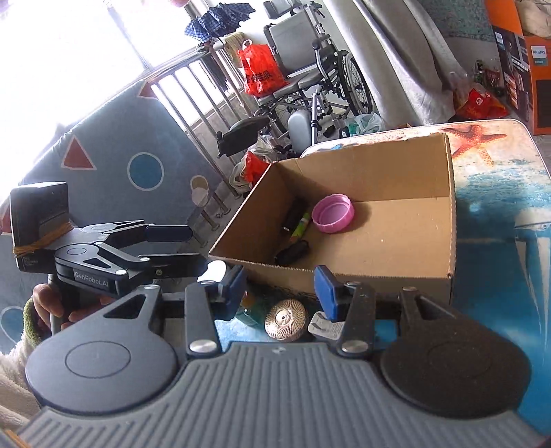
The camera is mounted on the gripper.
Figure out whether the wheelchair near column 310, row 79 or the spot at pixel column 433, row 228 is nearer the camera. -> spot at pixel column 433, row 228
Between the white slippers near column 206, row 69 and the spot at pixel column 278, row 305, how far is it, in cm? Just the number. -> White slippers not found.
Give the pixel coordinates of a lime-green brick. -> No lime-green brick in this image.
